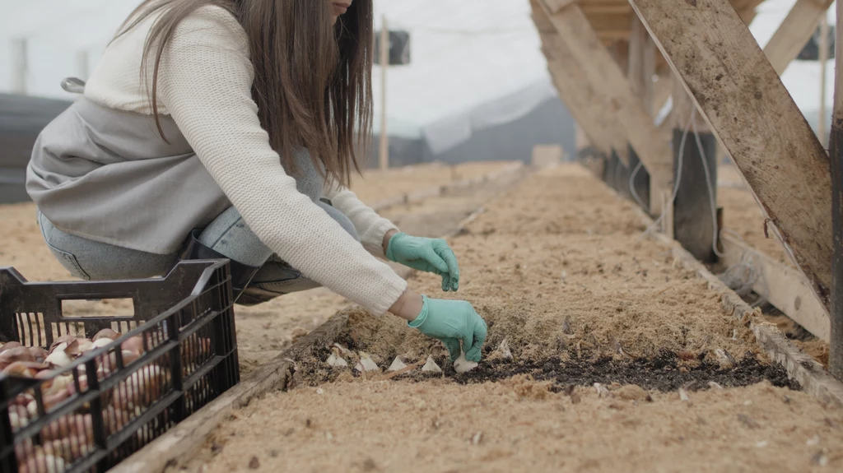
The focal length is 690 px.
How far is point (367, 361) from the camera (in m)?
1.657
